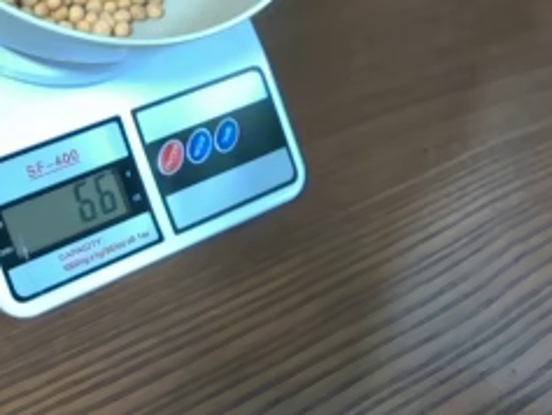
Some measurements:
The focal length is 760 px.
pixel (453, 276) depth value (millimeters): 403
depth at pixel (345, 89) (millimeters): 390
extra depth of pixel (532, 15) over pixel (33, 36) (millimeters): 245
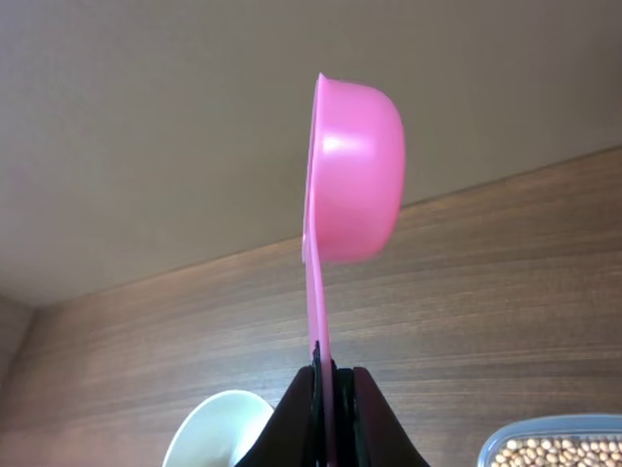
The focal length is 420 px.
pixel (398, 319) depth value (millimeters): 497
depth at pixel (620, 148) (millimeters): 444
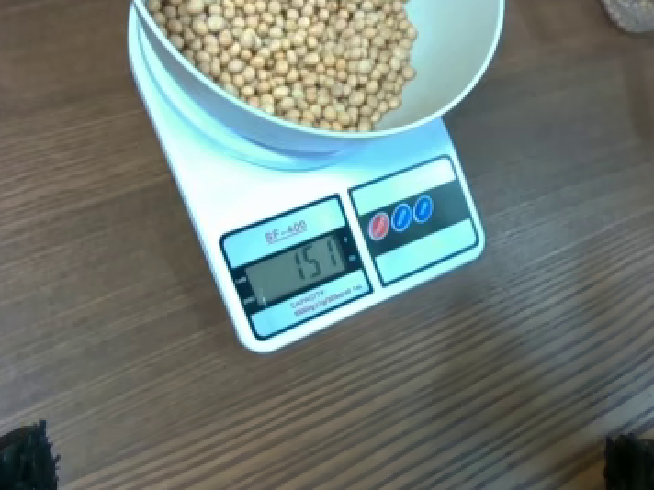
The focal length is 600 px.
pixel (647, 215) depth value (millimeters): 402
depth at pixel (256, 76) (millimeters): 275
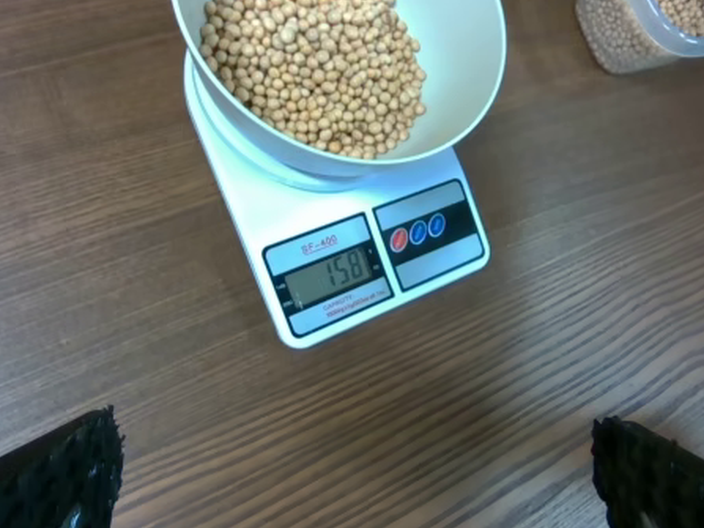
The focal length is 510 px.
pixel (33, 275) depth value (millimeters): 273
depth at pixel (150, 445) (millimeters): 276
